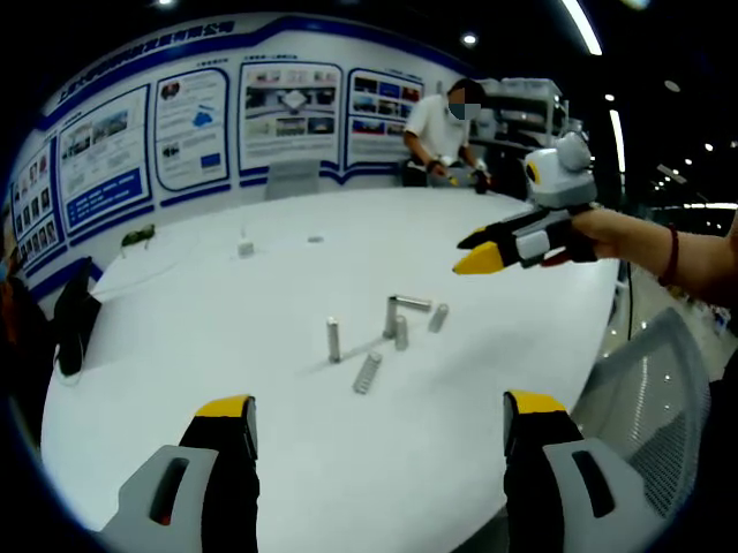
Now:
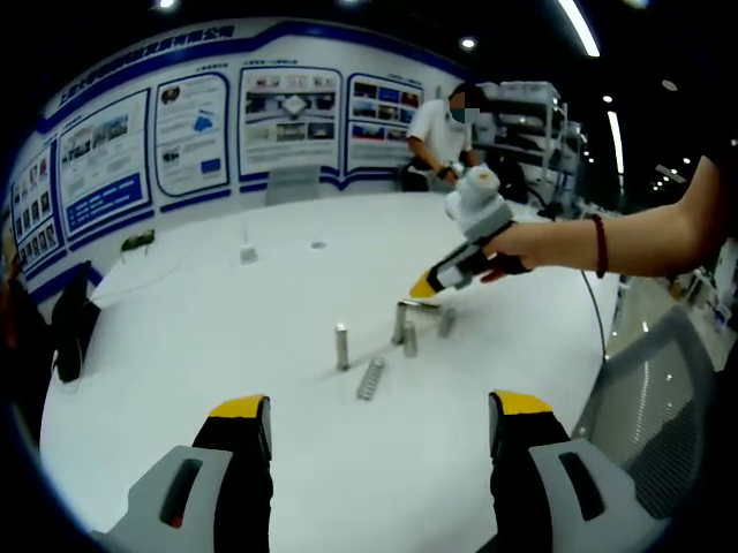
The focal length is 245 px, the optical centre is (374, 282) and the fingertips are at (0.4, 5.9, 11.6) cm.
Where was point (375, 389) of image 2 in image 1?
[371, 383]
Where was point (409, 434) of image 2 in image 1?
[401, 427]
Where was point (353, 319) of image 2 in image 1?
[346, 313]
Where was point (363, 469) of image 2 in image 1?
[356, 461]
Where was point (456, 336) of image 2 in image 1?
[448, 331]
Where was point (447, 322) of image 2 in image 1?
[439, 316]
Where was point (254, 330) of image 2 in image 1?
[250, 324]
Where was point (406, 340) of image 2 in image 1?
[397, 334]
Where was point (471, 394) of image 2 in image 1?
[462, 388]
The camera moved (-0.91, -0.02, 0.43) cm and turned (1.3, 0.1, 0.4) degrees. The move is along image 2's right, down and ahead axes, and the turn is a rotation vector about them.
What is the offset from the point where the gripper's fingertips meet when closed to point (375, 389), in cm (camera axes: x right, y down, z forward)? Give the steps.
Match in image 1: (371, 383)
Lens distortion: small
Corrected for the turn = (371, 383) rotated by (-1.3, -0.1, -0.4) degrees = (371, 390)
Disparity in x = 371 - 375 = -4 px, too small to triangulate
Estimated depth ≈ 24.0 cm
Right of the camera ≈ 0.1 cm
Down from the camera ≈ 11.2 cm
From the fingertips = (right, down, depth) - fingertips = (0.1, 11.2, 24.0) - (0.4, 5.9, 11.6) = (-0.3, 5.3, 12.4) cm
Between the fingers? no
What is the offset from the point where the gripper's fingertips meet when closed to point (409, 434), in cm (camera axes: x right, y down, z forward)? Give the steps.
Match in image 1: (401, 427)
Lens distortion: too large to triangulate
Estimated depth ≈ 19.2 cm
Right of the camera ≈ 3.2 cm
Down from the camera ≈ 14.0 cm
From the fingertips = (right, down, depth) - fingertips = (3.2, 14.0, 19.2) - (0.4, 5.9, 11.6) = (2.8, 8.1, 7.6) cm
Between the fingers? no
